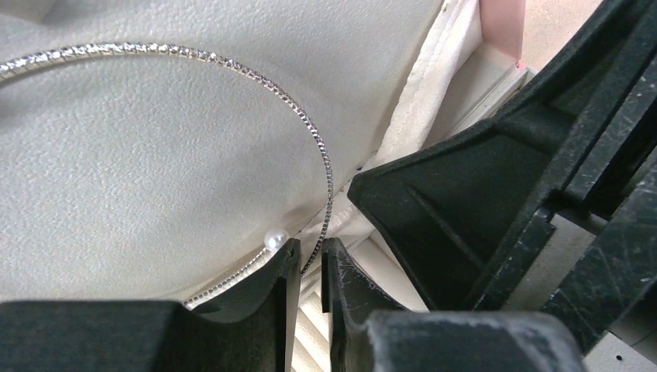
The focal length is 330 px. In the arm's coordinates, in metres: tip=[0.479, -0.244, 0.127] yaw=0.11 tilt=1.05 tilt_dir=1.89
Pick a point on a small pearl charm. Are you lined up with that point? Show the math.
Small pearl charm: pixel (276, 235)
Going straight down, the gripper lands at: (322, 245)
Gap right in the image ≈ -0.015 m
Gap up in the image ≈ 0.004 m
Image right, in the arm's axes = (cos(yaw), sin(yaw)) = (cos(0.11), sin(0.11)) = (0.994, 0.110)
Image up, in the arm's axes = (-sin(yaw), cos(yaw)) = (-0.110, 0.994)
Move = gap right × image right + gap up × image up = -0.015 × (0.994, 0.110) + 0.004 × (-0.110, 0.994) = (-0.015, 0.002) m
New position = tip + move = (0.479, -0.244) + (-0.015, 0.002) = (0.464, -0.242) m
Distance to move = √((-0.015)² + 0.002²) = 0.015 m
Lined up (within 0.02 m)? 0.015 < 0.02, so yes
